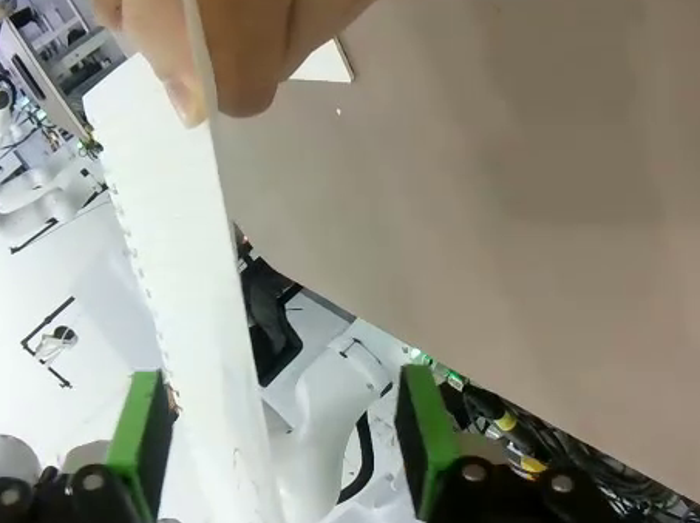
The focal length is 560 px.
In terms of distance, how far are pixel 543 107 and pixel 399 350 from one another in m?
0.598

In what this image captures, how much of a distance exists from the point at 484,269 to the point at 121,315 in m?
2.360

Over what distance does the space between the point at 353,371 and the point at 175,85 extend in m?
0.686

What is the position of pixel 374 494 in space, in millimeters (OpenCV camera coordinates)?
(59, 525, 1192)

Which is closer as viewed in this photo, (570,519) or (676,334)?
(570,519)

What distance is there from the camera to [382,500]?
1.152 m

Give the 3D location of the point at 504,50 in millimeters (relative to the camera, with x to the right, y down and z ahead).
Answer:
(68, -92, 228)

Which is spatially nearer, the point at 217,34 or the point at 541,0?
the point at 217,34

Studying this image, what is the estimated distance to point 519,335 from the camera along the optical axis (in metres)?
0.399

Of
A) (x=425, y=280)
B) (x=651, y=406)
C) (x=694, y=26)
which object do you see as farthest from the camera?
(x=425, y=280)

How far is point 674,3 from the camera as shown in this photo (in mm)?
151

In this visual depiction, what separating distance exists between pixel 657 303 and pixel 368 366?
1.834ft

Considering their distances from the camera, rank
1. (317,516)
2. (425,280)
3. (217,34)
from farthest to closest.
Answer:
(317,516) → (425,280) → (217,34)

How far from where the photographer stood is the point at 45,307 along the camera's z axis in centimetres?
242.9

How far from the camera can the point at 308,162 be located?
1.552 feet

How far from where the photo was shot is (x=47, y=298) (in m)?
2.418

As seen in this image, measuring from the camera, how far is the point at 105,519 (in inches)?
3.39

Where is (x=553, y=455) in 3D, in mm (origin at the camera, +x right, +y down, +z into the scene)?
(338, 319, 847)

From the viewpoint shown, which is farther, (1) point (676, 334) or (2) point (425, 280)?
(2) point (425, 280)

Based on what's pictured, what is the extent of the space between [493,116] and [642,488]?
647 mm

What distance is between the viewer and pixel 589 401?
0.385m

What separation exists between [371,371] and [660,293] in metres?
0.568

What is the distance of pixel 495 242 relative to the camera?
343 mm
